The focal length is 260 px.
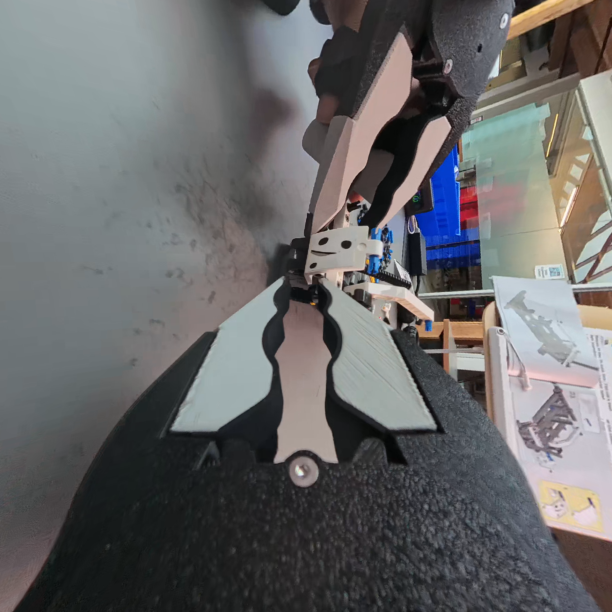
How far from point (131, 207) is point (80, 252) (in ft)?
0.100

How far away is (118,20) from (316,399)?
0.887 ft

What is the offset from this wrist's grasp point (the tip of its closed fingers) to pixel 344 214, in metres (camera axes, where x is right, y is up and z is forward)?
(0.025, 0.045, 0.016)

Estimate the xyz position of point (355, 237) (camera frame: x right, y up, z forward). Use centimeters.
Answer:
(2.8, 3.9, 14.4)

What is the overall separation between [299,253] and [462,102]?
0.449 feet

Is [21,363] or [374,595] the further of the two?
[21,363]

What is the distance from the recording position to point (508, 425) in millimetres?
383

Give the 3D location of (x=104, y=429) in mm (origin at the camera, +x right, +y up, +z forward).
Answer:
(-83, -51, 106)

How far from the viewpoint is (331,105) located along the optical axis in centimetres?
14.6

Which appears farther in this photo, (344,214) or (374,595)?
(344,214)

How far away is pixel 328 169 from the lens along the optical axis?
0.142m

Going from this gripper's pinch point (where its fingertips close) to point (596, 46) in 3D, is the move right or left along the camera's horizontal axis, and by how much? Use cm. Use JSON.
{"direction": "right", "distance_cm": 486.9}

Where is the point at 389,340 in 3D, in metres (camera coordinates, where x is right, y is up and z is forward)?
(0.030, -0.012, 0.091)

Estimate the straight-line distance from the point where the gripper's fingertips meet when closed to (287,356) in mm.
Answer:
82

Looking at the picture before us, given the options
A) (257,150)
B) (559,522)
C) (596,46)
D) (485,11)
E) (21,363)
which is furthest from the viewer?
(596,46)

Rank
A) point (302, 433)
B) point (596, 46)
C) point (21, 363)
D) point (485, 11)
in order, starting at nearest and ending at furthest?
point (21, 363) < point (485, 11) < point (302, 433) < point (596, 46)

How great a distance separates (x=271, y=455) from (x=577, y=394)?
1.616 feet

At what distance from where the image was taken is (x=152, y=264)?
124mm

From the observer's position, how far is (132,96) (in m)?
0.119

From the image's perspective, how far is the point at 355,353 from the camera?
0.281 ft

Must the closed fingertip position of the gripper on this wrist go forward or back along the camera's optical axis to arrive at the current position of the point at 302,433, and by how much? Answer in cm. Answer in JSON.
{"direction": "forward", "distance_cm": 7.2}

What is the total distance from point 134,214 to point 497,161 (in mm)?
6145

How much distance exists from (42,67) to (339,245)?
0.138 metres

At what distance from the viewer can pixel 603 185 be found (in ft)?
11.596

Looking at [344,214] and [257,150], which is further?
[257,150]

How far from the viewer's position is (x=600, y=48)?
421.1 centimetres

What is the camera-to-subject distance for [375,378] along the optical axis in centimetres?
7.7
